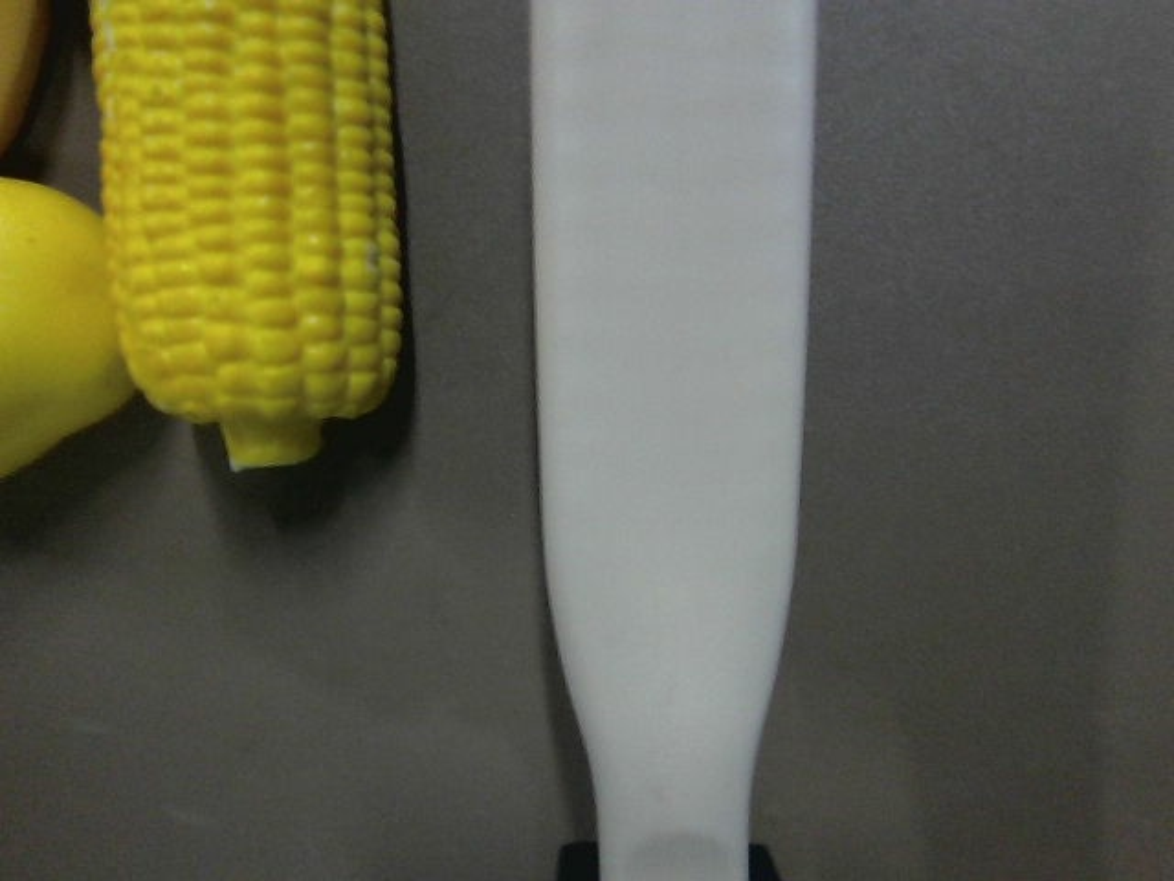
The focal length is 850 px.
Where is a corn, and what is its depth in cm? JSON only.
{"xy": [250, 184], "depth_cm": 13.9}
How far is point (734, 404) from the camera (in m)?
0.111
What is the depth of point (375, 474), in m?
0.189
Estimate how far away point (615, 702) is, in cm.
11.8
